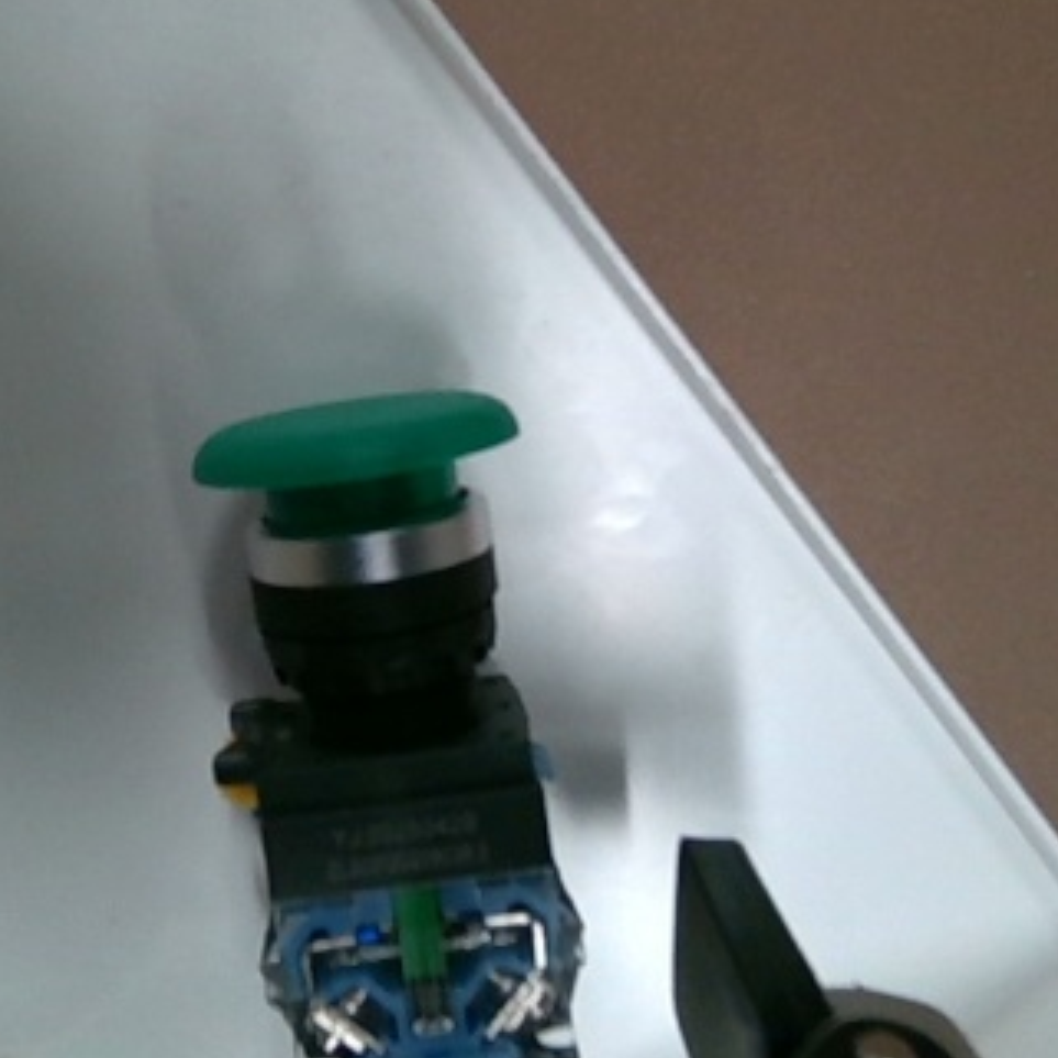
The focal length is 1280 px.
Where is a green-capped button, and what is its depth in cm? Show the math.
Location: (347, 466)
Opposite edges: (210, 487), (500, 444)
Span in the image = sqrt((500 - 210)^2 + (487 - 444)^2) = 293 px
True span ≈ 3.4 cm
Depth = focal length * true span / span in the image = 1280 * 3.4 / 293 = 14.9 cm
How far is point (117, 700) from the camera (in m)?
0.172
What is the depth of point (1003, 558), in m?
0.197
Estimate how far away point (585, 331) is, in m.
0.173
